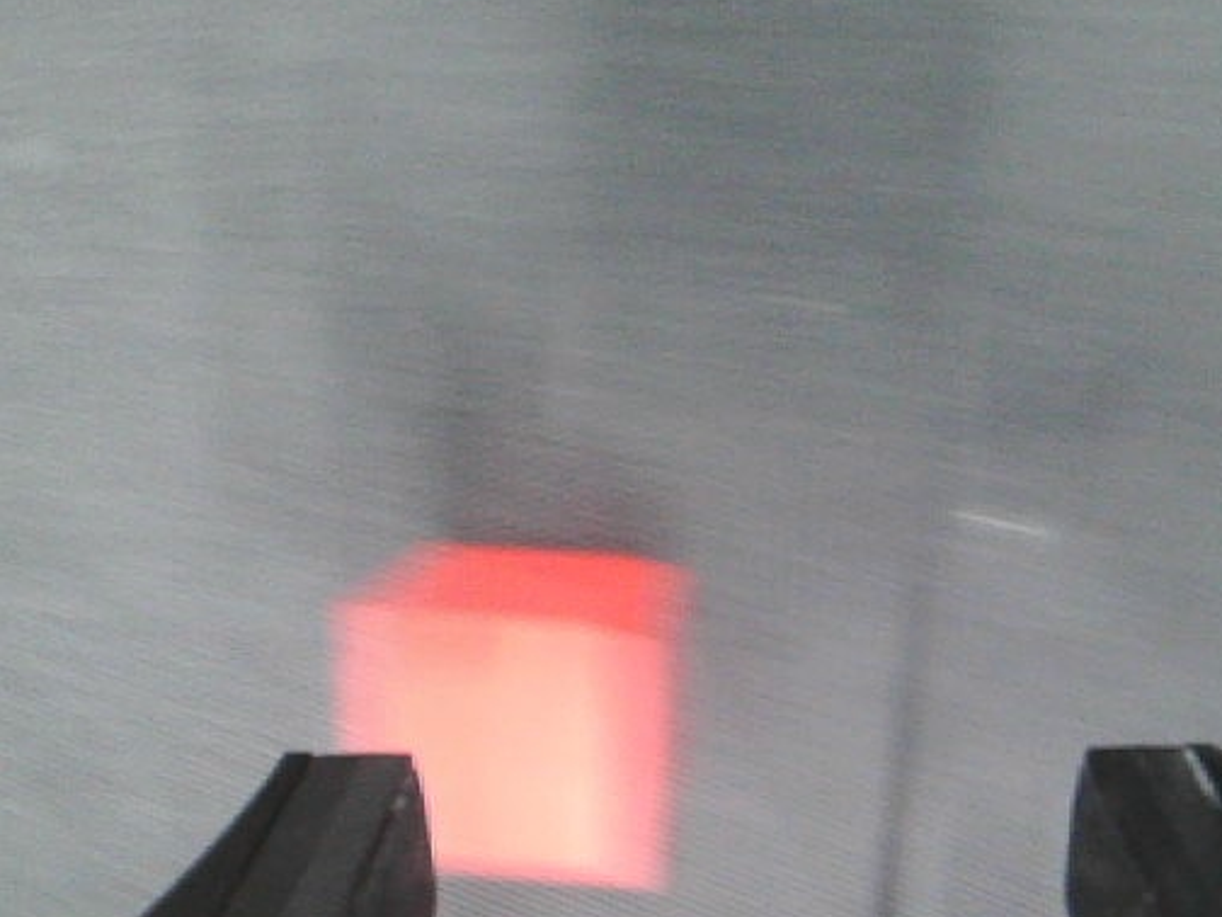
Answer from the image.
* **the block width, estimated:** 5 centimeters
